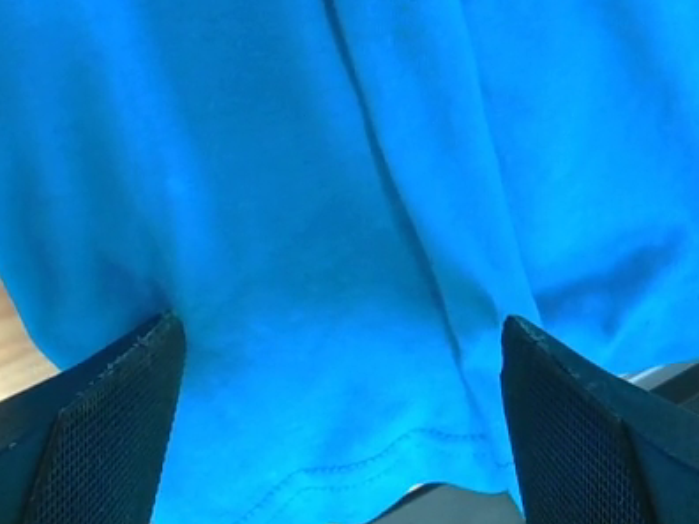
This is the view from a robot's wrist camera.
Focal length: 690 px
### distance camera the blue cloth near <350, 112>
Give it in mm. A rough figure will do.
141 mm

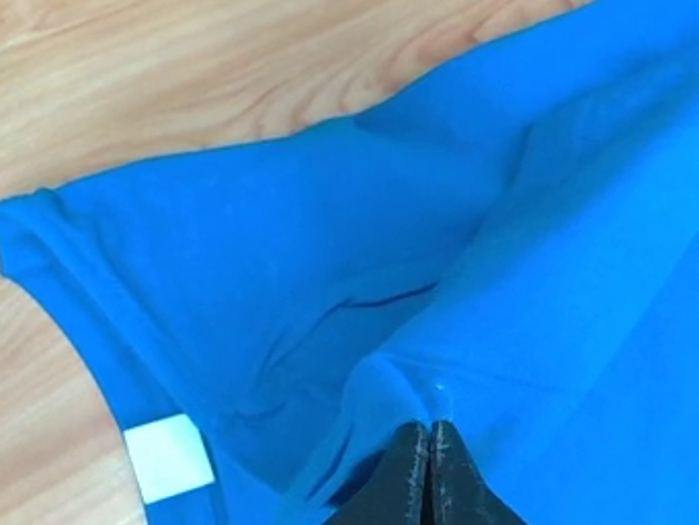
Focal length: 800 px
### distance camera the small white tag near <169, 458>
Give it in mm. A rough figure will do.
276 mm

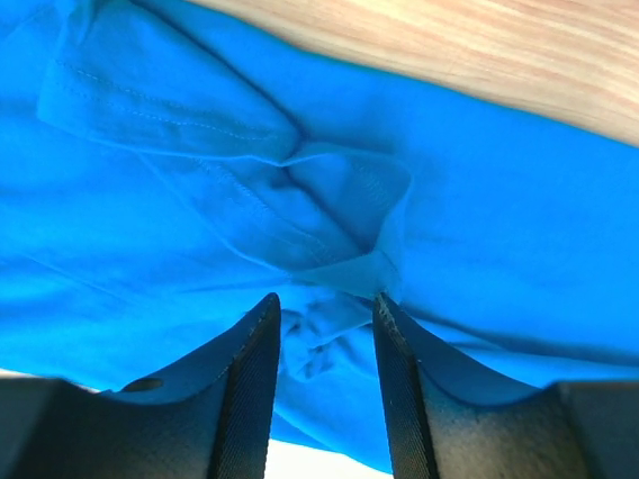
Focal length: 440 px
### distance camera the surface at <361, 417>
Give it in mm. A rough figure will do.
214 mm

